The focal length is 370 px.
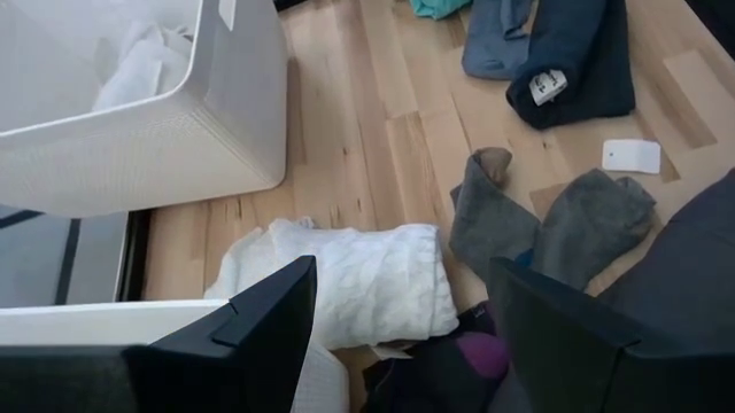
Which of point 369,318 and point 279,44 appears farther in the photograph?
point 279,44

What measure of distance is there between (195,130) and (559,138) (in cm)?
36.1

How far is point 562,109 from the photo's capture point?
1.278 feet

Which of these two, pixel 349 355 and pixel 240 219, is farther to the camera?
pixel 240 219

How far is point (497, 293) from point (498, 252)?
0.265 meters

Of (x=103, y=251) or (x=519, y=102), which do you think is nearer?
(x=519, y=102)

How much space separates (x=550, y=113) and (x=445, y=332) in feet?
0.838

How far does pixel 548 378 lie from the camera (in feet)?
0.256

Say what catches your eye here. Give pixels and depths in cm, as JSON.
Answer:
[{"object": "white knit", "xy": [356, 281], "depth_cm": 30.9}, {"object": "grey sock", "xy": [551, 224], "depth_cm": 34.2}]

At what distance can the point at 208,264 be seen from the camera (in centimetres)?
46.4

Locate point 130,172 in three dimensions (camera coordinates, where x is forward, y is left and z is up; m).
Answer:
(0.374, 0.244, 0.038)

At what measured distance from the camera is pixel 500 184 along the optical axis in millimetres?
394

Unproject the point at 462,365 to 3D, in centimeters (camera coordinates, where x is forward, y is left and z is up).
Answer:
(30.1, -7.4, -12.6)

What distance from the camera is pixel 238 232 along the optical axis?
1.544ft

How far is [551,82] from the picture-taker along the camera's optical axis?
37.6 centimetres

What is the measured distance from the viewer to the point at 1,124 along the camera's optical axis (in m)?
0.419

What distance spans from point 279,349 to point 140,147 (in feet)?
1.087

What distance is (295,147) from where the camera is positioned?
0.499 meters
